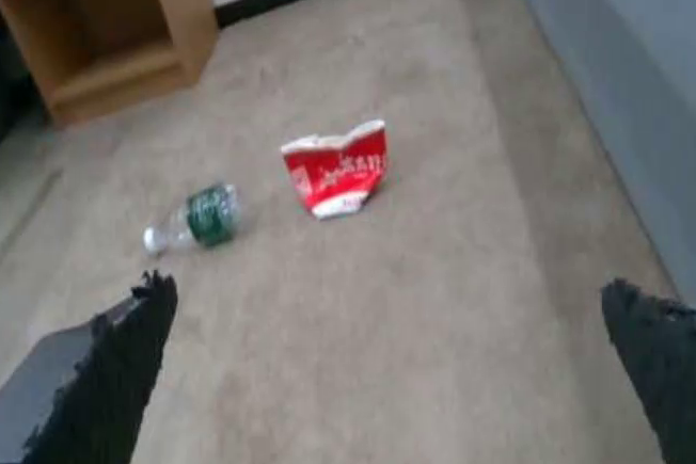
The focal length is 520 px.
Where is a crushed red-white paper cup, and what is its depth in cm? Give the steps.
Location: (336, 171)
Endpoints: (293, 183), (387, 161)
Size in pixels = √((387 − 293)² + (183 − 161)²) = 97 px
True size ≈ 14.9 cm
Depth = focal length × true size / size in pixels = 520 × 14.9 / 97 = 79.9 cm
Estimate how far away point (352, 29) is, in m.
1.268
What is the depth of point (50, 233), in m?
1.028
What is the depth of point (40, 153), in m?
1.321
